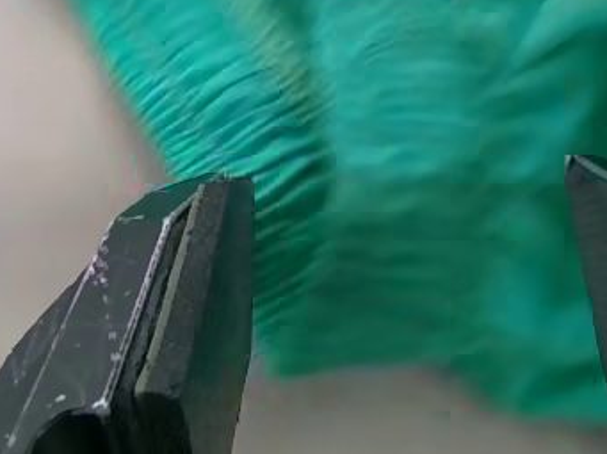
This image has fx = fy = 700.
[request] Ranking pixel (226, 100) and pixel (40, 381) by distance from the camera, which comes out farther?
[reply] pixel (226, 100)
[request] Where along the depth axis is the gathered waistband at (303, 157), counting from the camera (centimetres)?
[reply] 9.4
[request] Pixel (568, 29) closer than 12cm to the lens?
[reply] Yes.
